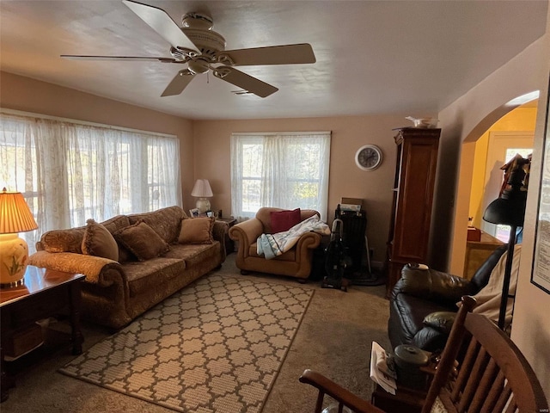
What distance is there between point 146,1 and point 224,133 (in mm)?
3833

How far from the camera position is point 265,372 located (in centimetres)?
216

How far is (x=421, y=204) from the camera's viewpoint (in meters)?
3.23

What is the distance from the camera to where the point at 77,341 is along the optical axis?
230cm

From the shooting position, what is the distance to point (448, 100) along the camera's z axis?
10.9 feet

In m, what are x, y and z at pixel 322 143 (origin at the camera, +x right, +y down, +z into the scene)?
(0.76, -1.01, 4.74)

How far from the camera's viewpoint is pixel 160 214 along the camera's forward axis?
3.97m

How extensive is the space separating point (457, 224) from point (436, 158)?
722 mm

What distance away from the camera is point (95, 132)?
3557 millimetres

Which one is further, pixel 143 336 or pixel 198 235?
pixel 198 235

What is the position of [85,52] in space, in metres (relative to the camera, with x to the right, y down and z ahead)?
(-1.38, -1.13, 2.17)

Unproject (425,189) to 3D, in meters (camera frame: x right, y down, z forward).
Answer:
(1.62, -0.18, 3.20)

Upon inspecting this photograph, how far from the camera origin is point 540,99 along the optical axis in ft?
3.63

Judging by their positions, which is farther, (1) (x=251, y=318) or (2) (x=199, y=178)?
(2) (x=199, y=178)

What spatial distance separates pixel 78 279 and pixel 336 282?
2.76 m

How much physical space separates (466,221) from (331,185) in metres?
2.10

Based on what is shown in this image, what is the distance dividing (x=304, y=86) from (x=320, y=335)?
2.35 metres

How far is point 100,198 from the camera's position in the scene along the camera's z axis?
3.67 meters

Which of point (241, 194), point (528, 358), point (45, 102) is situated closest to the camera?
point (528, 358)

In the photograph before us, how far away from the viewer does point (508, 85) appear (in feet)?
6.93

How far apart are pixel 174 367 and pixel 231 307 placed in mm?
1029

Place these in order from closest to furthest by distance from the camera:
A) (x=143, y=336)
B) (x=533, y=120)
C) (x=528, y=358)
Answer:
(x=528, y=358) → (x=143, y=336) → (x=533, y=120)

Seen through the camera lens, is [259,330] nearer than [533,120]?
Yes
